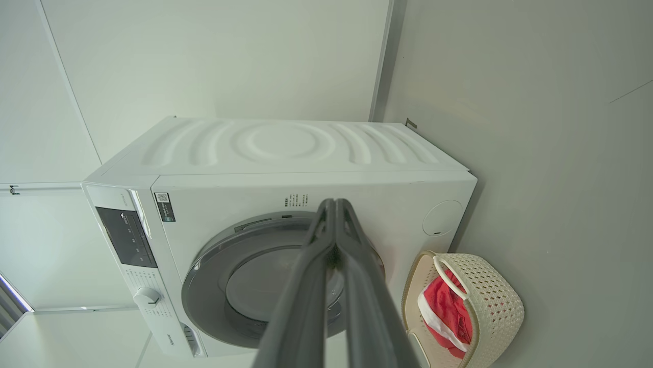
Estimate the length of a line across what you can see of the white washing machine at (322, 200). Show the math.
Physical size: about 79.9 cm
Edge pixels: (116, 261), (457, 162)
Size in pixels = sqrt((457 - 116)^2 + (261 - 162)^2) = 355 px
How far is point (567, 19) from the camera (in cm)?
36.9
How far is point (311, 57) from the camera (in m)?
0.863
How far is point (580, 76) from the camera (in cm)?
35.6
